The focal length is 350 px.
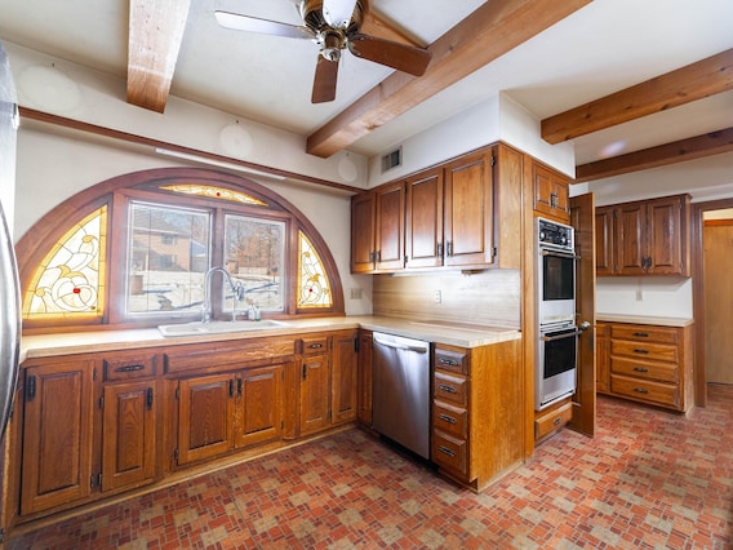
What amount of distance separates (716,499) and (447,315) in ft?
6.36

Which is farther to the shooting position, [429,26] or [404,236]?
[404,236]

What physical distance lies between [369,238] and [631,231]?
2.89 meters

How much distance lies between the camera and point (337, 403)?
9.51 ft

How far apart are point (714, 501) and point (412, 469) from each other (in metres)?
1.73

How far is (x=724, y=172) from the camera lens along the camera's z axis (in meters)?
3.21

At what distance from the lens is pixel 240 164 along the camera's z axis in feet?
9.30

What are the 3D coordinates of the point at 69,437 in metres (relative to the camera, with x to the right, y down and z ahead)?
(-1.57, 0.86, 1.93)

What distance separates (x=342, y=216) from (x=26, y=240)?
93.3 inches

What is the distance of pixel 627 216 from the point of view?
12.1ft

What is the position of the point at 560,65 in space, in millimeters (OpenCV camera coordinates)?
(1153, -1240, 1995)

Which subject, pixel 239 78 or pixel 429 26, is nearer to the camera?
pixel 429 26

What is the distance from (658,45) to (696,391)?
11.1 ft

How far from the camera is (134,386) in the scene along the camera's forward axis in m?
2.09

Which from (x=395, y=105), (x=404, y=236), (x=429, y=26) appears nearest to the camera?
(x=429, y=26)

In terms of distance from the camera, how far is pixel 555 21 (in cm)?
147

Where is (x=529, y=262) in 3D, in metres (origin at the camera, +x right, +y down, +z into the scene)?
(1.17, -0.09, 2.43)

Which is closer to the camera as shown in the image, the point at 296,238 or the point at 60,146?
the point at 60,146

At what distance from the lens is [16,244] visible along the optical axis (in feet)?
7.21

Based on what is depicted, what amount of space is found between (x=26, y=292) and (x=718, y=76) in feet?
14.0

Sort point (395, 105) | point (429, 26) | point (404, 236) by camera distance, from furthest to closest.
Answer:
point (404, 236) → point (395, 105) → point (429, 26)

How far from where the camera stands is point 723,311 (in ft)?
13.3

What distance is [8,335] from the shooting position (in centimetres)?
77
